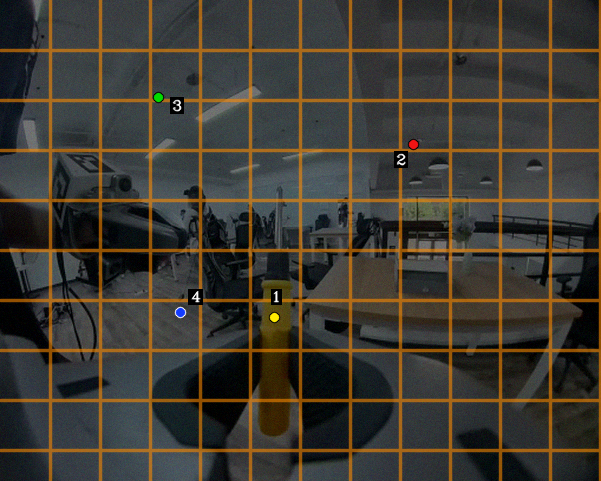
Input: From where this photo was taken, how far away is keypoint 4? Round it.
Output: Around 1.9 m.
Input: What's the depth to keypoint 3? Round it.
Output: Around 2.3 m.
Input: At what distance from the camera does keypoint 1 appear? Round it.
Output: Around 0.1 m.
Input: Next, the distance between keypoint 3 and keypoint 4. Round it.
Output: Around 4.1 m.
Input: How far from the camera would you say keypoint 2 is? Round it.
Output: Around 5.1 m.
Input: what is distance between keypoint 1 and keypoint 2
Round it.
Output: Around 7.0 m.
